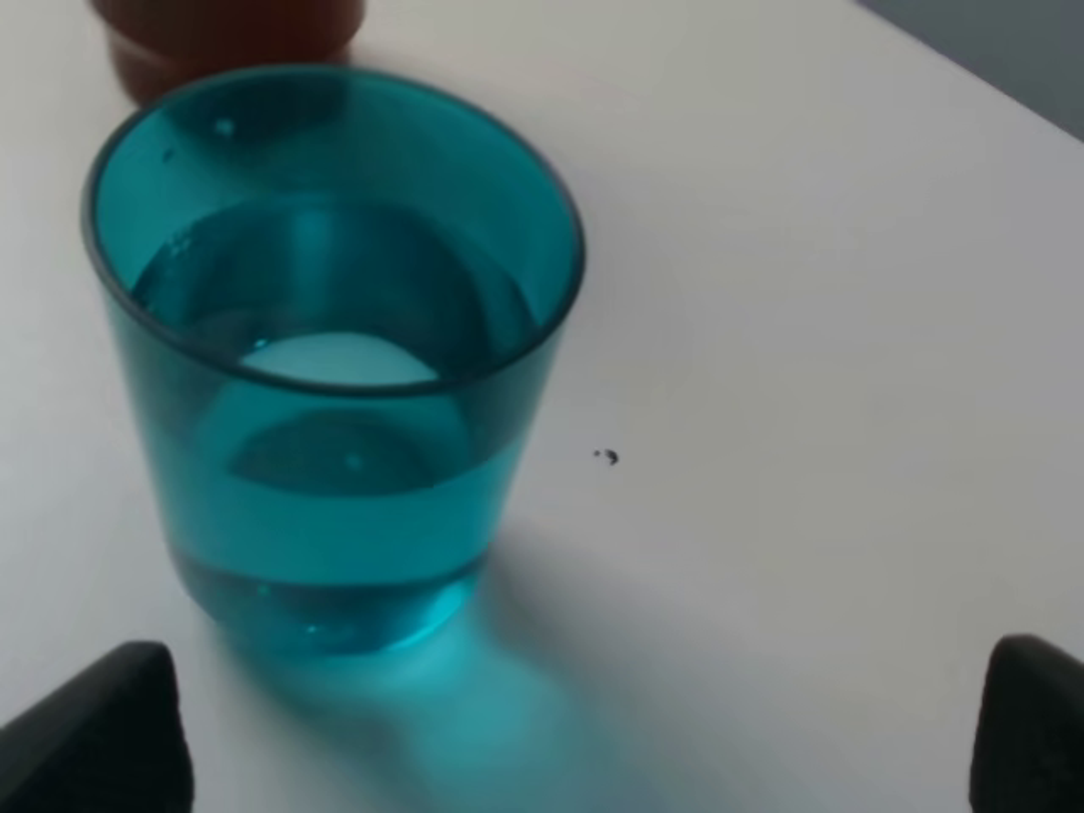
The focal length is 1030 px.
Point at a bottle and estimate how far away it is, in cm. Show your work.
Pixel: (166, 43)
Edge pixels: (110, 51), (348, 51)
Span in the image = 348 − 110 = 238 px
Real span ≈ 6.6 cm
Distance from the camera = focal length × real span ÷ span in the image = 1030 × 6.6 ÷ 238 = 28.6 cm
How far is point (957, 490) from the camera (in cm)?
28.4
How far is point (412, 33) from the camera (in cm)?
35.0
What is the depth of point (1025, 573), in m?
0.273
